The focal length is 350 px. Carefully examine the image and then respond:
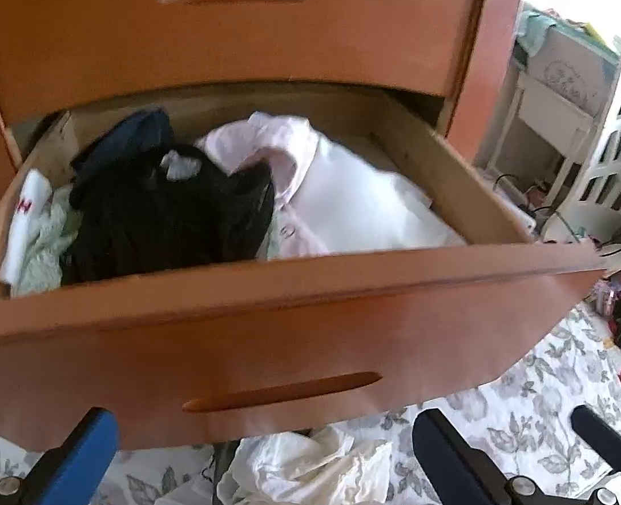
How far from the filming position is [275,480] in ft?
0.689

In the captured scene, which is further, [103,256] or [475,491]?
[103,256]

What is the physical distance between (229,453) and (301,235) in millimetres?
182

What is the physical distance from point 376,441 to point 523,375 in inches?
10.59

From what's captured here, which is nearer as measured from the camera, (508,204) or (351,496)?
(351,496)

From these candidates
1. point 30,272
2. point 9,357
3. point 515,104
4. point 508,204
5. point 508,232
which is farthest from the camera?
point 515,104

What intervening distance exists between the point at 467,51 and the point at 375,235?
20.1cm

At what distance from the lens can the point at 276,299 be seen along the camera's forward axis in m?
0.104

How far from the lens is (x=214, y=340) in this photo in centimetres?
10.9

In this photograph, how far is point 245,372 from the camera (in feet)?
0.430

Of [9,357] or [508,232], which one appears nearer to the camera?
[9,357]

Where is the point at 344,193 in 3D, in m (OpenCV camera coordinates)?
(0.023, -0.039, 0.227)

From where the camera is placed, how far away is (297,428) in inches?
8.23

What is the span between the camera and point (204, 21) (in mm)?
197

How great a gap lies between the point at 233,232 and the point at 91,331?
0.085 meters

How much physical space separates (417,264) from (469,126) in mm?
256

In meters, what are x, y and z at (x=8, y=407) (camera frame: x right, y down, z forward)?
(-0.143, 0.068, 0.108)

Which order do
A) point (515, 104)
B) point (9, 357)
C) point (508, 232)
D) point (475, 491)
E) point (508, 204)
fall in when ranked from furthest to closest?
1. point (515, 104)
2. point (508, 204)
3. point (508, 232)
4. point (9, 357)
5. point (475, 491)

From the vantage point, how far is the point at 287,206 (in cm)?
21.4

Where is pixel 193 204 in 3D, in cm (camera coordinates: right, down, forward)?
(-5.8, -2.6, 17.0)

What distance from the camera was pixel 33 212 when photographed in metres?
0.174

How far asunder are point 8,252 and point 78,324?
13.3cm

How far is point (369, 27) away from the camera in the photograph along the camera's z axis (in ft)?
0.750
